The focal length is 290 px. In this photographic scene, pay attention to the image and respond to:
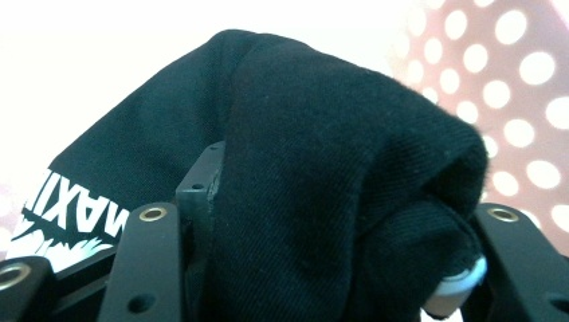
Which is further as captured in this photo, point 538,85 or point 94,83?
point 94,83

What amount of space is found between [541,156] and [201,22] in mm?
170

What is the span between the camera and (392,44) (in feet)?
0.486

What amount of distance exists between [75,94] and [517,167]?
0.206 m

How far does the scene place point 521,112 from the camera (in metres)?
0.094

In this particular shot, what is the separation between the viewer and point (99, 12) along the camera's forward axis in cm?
16.7

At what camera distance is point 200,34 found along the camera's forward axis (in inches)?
6.56

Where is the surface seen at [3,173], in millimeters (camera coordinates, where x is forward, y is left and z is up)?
(130, 127, -6)

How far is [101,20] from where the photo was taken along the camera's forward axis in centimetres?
16.6

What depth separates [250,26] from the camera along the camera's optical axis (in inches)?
6.61

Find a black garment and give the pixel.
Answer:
(322, 154)

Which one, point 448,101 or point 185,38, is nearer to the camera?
point 448,101

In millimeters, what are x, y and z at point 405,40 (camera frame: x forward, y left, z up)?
(137, -58, 57)

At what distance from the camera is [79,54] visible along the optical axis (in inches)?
6.39

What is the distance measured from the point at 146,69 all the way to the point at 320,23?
10.1cm

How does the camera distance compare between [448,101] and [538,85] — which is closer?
[538,85]

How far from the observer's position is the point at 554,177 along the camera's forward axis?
0.297 ft
